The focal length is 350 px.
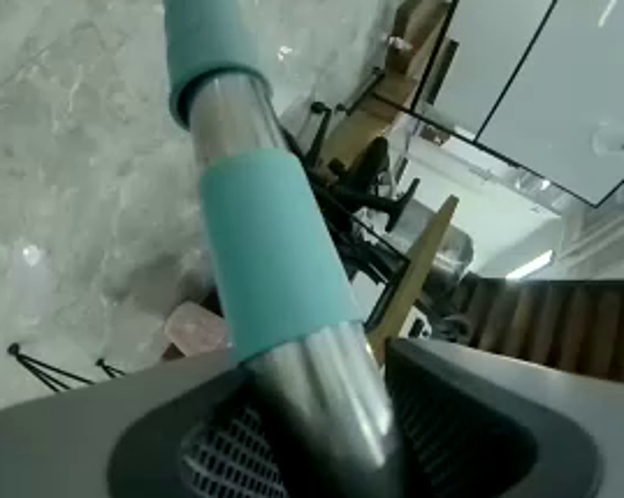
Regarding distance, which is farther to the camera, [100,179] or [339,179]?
[339,179]

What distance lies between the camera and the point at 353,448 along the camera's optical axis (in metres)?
0.076

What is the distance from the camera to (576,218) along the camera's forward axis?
3.601 m

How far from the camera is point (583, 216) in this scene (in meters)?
3.465

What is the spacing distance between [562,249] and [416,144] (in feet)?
7.424

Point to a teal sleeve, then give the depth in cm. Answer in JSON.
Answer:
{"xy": [267, 244], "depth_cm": 8.9}

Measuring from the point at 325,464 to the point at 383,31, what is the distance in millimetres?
2393

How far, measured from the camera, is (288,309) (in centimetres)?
8.5

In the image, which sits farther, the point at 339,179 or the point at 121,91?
the point at 339,179

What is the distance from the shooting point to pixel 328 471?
76 mm

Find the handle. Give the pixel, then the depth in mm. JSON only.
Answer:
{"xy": [330, 445], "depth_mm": 76}

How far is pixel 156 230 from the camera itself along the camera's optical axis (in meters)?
1.087

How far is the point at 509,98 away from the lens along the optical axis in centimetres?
160.0

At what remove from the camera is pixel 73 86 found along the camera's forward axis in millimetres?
551

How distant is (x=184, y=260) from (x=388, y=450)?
138.6 cm

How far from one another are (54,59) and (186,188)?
2.076ft

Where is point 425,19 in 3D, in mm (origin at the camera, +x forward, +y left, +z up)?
(2164, -843, 1706)

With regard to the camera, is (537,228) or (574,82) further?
(537,228)

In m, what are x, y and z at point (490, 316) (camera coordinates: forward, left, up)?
(3.637, -1.946, -0.806)
